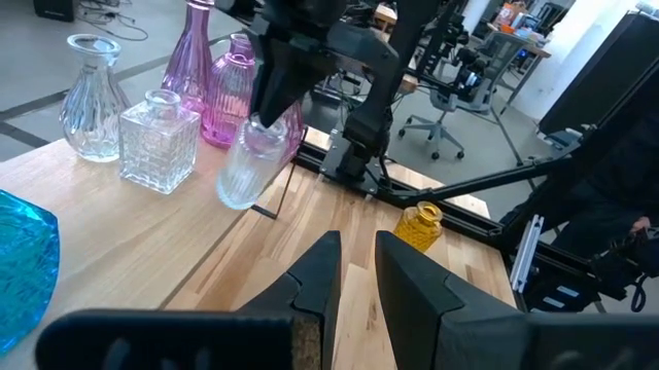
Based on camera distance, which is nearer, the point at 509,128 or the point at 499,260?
the point at 499,260

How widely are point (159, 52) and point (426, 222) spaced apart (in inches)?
120.99

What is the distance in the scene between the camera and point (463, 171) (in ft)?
9.921

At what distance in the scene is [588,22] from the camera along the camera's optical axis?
14.216 feet

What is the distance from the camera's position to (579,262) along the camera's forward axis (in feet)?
2.400

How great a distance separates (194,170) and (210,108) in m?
0.079

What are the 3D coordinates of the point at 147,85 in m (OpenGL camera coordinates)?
(-1.329, 0.739, -2.394)

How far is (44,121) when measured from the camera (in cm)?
175.2

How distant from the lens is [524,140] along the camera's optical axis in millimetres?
4268

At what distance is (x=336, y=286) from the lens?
7.4cm

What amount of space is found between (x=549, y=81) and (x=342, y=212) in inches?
210.16

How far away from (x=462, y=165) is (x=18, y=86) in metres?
3.272

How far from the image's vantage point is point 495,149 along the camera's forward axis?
375.3cm

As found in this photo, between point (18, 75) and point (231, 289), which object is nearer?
point (231, 289)

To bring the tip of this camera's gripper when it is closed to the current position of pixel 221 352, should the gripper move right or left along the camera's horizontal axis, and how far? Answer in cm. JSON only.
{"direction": "left", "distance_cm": 2.2}

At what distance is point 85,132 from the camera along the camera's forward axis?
0.973 ft

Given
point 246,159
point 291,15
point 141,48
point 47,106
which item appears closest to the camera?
point 291,15

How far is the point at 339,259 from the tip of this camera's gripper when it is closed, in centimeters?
2.6

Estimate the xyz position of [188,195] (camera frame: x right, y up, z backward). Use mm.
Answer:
(-142, -8, -332)

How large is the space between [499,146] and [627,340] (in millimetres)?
4321

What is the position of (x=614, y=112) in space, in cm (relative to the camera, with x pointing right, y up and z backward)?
(45.3, 12.1, -52.9)

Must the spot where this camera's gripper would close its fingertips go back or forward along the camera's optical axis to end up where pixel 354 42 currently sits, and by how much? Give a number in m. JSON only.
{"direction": "forward", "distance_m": 0.108}

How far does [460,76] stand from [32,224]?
175.8 centimetres

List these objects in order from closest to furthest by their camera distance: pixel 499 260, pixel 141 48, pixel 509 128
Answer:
pixel 499 260 → pixel 141 48 → pixel 509 128

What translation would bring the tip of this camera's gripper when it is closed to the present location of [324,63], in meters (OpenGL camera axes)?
(-0.016, 0.122, -0.165)

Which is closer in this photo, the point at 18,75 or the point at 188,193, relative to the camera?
the point at 188,193

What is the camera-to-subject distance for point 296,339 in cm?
3.5
